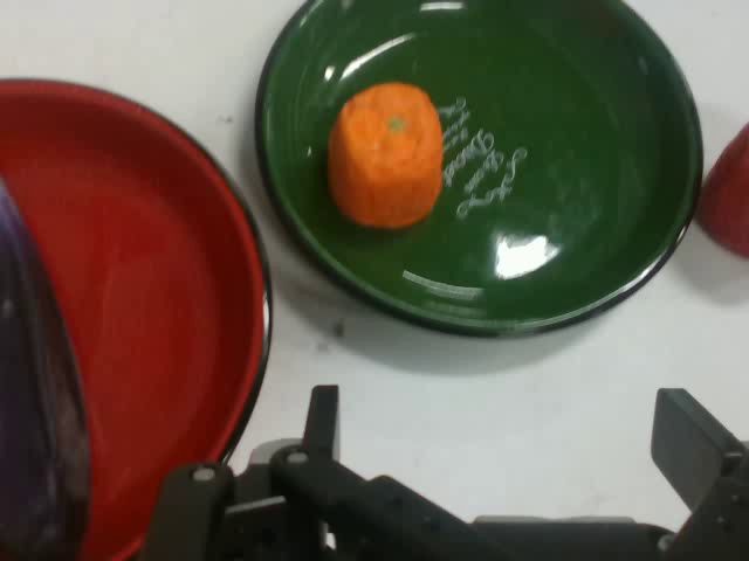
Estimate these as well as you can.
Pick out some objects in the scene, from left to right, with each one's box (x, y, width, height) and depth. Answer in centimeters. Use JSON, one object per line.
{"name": "red plate", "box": [0, 81, 270, 480], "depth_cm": 34.9}
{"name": "purple eggplant", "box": [0, 178, 90, 383], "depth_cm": 29.3}
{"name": "green plate", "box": [256, 0, 446, 335], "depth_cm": 38.4}
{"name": "orange carrot piece", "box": [329, 83, 115, 146], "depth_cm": 32.5}

